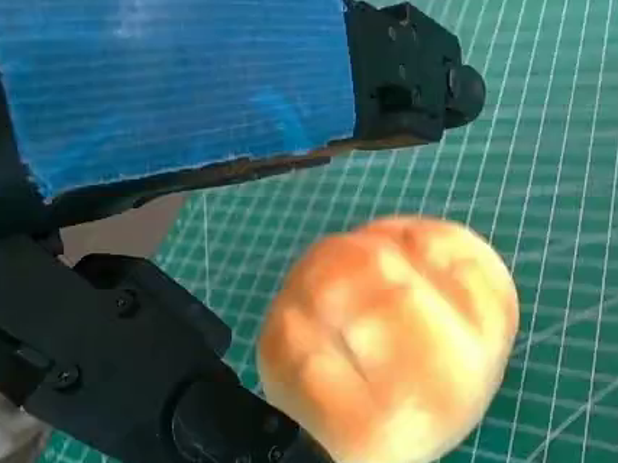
Say the depth of the round bun located at (390, 343). Measure in inches. A rough figure will do.
about 5 inches
Say the depth of the surface at (611, 230). Measure in inches. A rough figure will do.
about 7 inches
Say the depth of the surface at (206, 388). Measure in inches. A rough figure will do.
about 4 inches
Say the depth of the surface at (581, 224). Measure in inches. A rough figure will do.
about 8 inches
Say the depth of the surface at (614, 141). Measure in inches. A rough figure will do.
about 8 inches
Say the depth of the surface at (388, 211). Measure in inches. A rough figure will do.
about 9 inches
